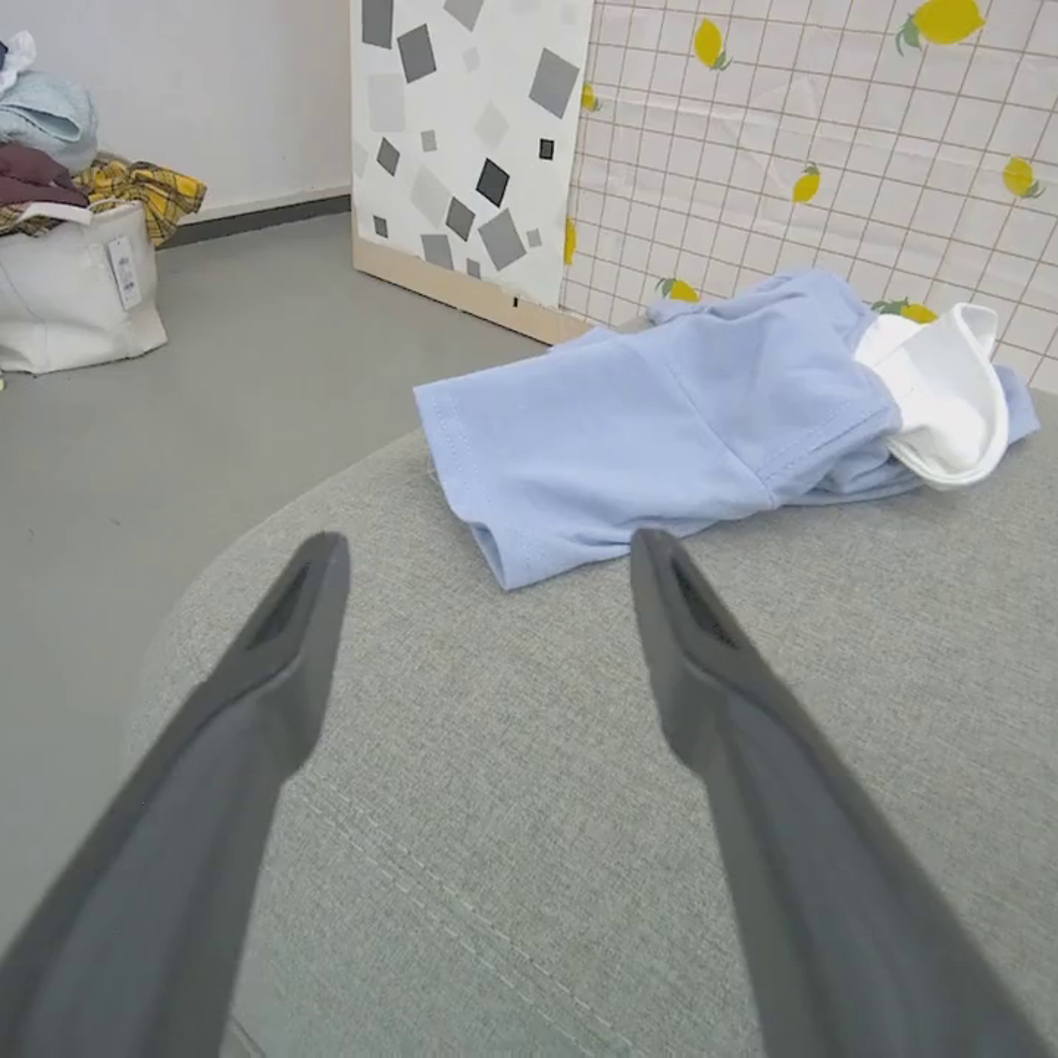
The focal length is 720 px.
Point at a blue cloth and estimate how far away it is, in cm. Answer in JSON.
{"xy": [691, 423], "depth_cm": 30.9}
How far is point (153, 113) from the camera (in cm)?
154.4
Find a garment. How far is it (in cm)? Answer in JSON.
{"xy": [12, 174], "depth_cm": 102.6}
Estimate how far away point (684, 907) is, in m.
0.195
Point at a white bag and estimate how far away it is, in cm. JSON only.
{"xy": [44, 296], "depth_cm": 112.6}
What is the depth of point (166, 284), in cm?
156.3
